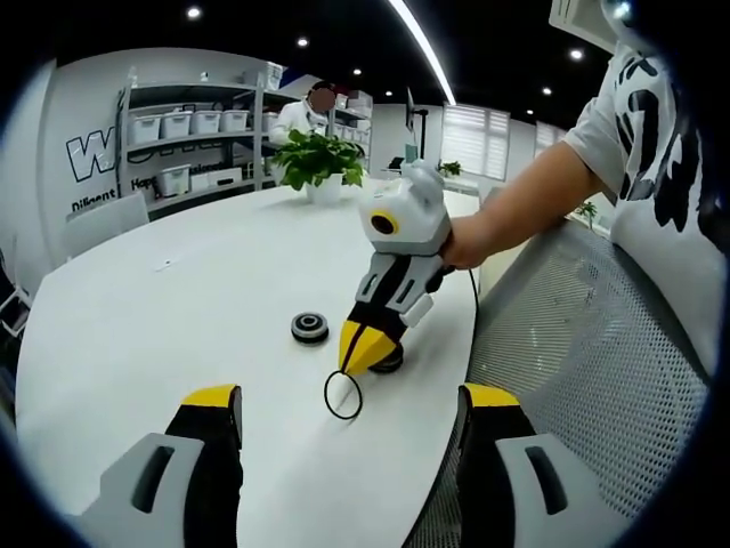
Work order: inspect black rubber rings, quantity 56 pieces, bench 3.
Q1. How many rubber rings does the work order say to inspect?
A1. 56 pieces

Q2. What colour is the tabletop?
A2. White

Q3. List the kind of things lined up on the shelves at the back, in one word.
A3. Bins

Q4. How far is the point at 395,319 from where the picture was taken?
A4. 20.1 centimetres or so.

Q5. How much more distant from the viewpoint is the point at 505,144 than the dark metal wheel at 389,364?
A5. Estimated 382.4 centimetres.

Q6. Quick one: how much further out is the point at 210,287 than the point at 544,240?
A6. The point at 210,287 sits 8.7 centimetres further back.

Q7. From the camera, how far is the potted plant at 316,161?
A7. Its depth is about 80.2 centimetres.

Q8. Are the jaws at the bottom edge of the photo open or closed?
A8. Open

